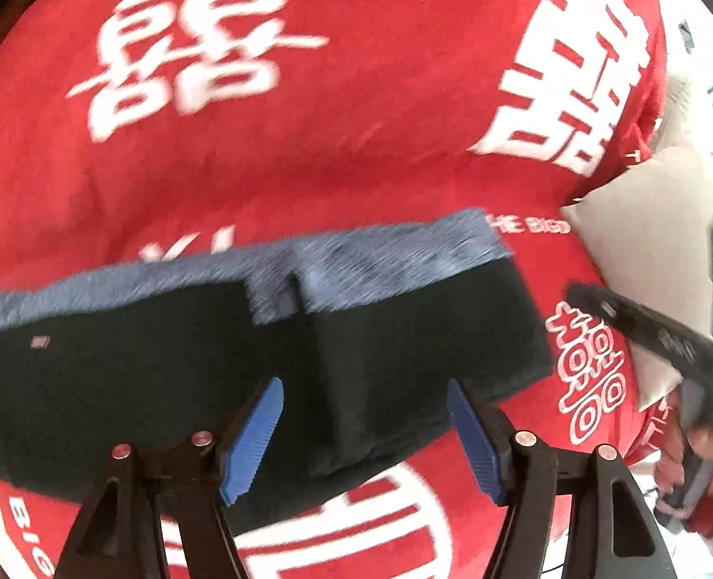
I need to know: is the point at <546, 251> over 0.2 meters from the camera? Yep
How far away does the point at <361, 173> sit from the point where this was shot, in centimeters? 28.5 centimeters
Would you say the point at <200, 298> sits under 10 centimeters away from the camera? Nope
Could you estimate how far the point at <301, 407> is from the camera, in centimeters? 18.8 centimeters
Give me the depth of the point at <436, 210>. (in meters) 0.316 meters
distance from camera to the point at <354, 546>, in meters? 0.177 meters
